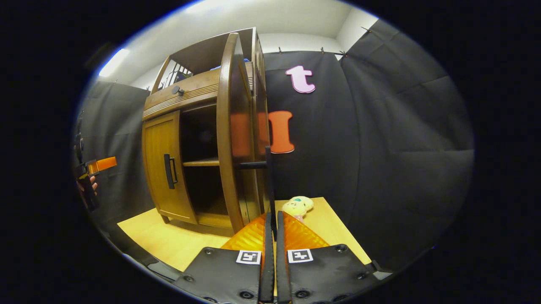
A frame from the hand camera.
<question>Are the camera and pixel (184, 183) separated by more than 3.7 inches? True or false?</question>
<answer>True</answer>
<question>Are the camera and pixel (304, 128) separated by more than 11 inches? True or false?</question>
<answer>True</answer>
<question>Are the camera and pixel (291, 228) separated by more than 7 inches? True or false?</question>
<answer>False</answer>
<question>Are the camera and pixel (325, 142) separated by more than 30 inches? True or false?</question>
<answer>False</answer>
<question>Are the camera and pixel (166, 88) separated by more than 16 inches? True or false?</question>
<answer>False</answer>
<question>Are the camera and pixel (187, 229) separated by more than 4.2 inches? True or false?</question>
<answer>True</answer>
